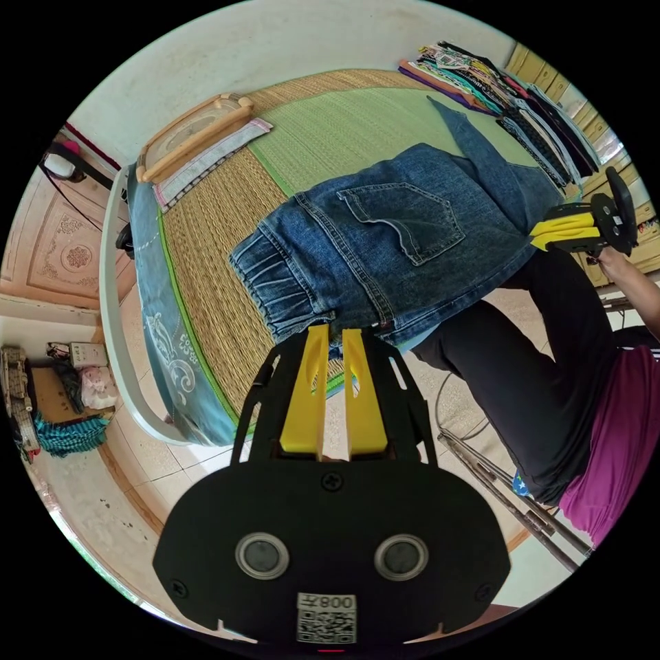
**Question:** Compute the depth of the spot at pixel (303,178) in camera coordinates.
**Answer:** Its depth is about 35.0 centimetres.

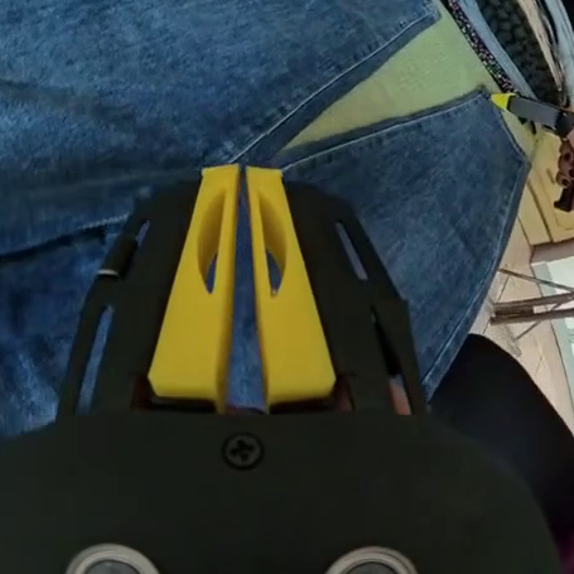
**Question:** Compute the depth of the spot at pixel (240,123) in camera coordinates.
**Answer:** Its depth is about 30.9 centimetres.

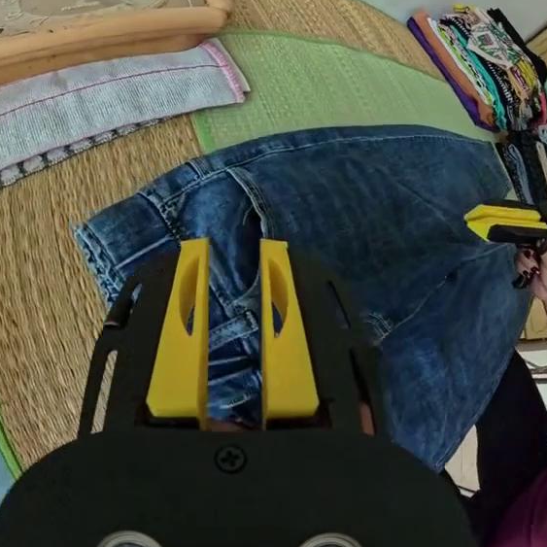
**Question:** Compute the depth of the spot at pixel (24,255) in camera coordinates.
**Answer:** Its depth is about 19.7 centimetres.

